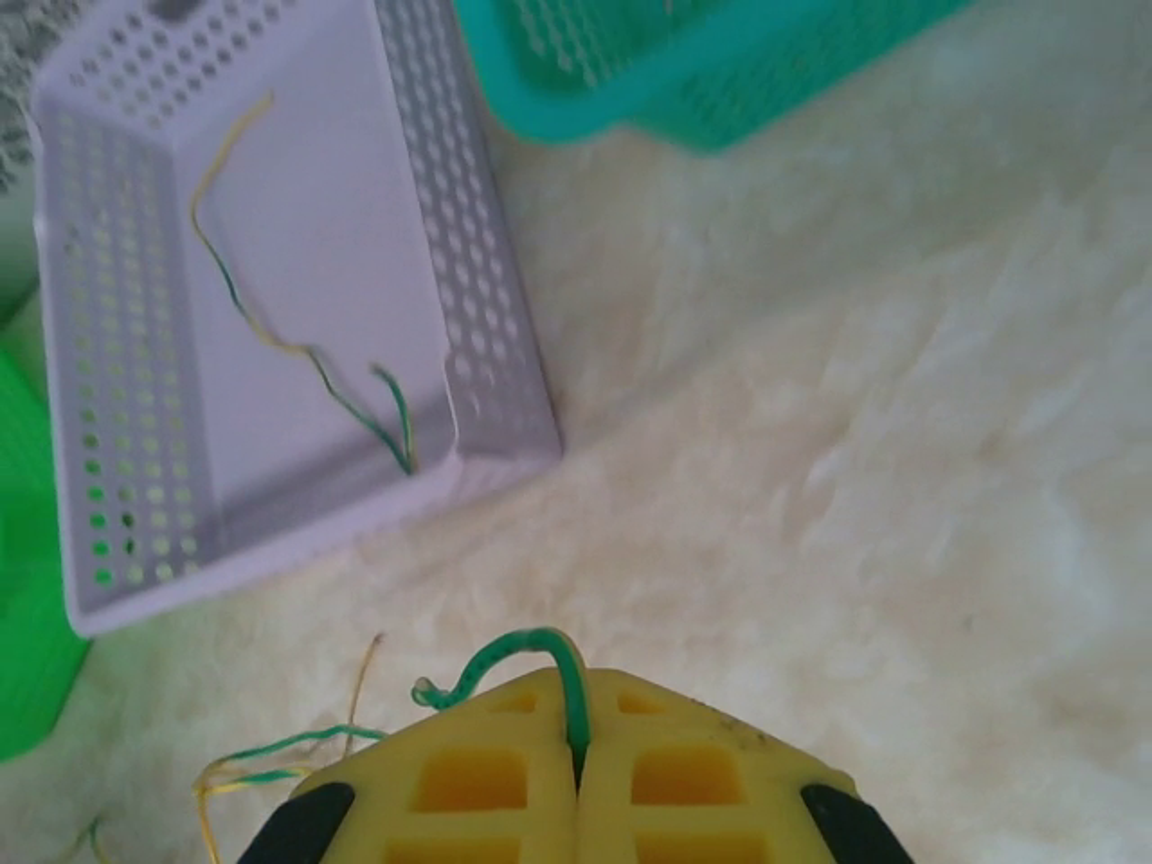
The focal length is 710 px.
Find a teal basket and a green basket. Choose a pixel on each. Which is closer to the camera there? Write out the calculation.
Teal basket: pixel (693, 71), depth ≈ 18.3 cm
Green basket: pixel (42, 652), depth ≈ 42.9 cm
Comparison: 18.3 < 42.9
Answer: teal basket
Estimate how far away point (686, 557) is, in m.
0.278
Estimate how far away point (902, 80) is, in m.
0.256
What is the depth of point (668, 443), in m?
0.286
